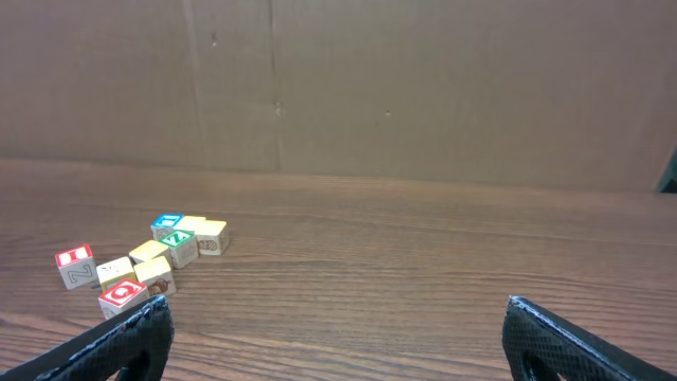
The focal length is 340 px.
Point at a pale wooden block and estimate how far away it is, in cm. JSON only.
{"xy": [76, 265], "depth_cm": 35.7}
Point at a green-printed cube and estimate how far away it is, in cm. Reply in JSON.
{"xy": [182, 242], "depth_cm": 39.1}
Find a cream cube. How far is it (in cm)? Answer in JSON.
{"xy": [153, 270], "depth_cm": 34.7}
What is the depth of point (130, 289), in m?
0.320
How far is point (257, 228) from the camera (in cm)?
47.8
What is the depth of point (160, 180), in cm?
61.4
